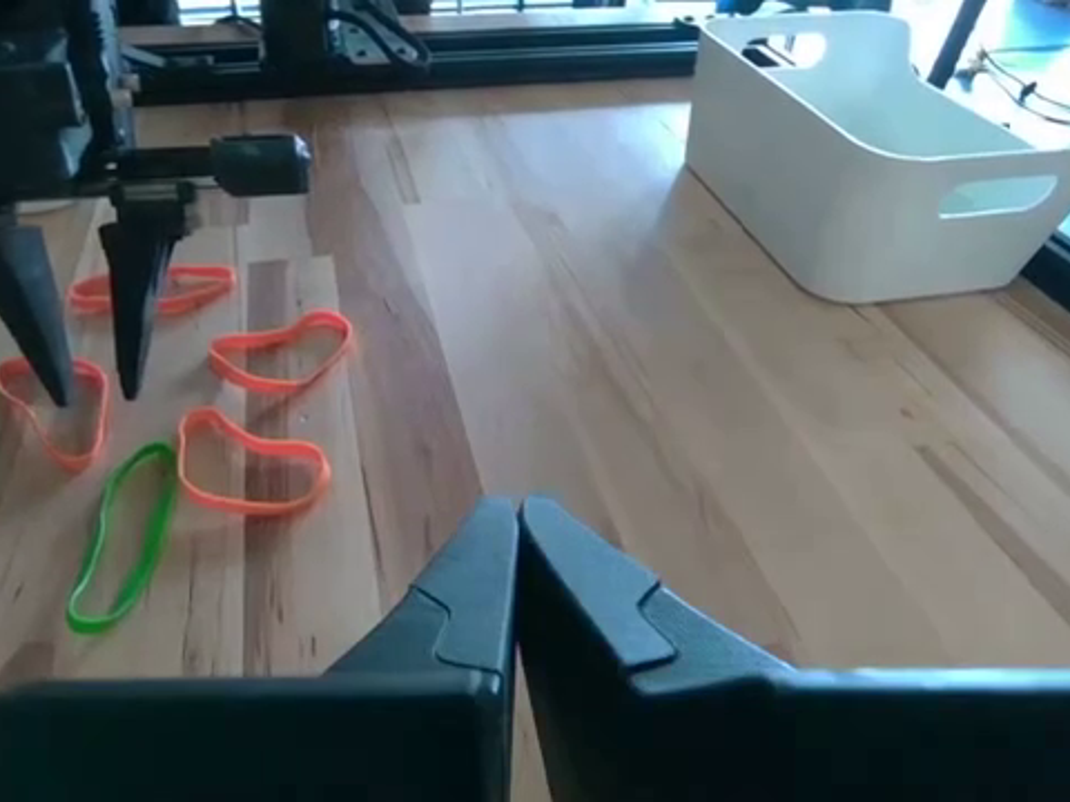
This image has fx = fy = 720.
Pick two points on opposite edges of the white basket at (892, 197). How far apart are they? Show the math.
Physical size ~ 19.9 cm
Edges: (696, 79), (1040, 244)
Size in pixels = sqrt((1040 - 696)**2 + (244 - 79)**2) = 382 px
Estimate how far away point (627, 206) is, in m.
0.432
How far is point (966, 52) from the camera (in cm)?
303.7
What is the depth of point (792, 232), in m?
0.369
